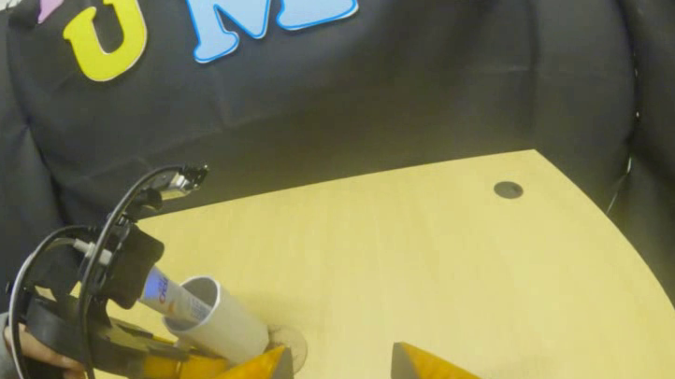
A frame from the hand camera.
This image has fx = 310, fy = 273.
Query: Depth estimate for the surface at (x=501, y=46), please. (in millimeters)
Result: It's 449 millimeters away.
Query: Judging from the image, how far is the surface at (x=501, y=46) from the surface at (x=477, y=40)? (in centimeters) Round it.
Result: 5 centimeters or so.
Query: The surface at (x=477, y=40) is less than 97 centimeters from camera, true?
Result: Yes
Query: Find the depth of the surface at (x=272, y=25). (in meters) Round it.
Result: About 0.48 meters from the camera.
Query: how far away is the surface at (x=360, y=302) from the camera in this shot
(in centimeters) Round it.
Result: That's 36 centimeters.
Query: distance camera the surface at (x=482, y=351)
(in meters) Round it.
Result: Roughly 0.25 meters from the viewpoint.
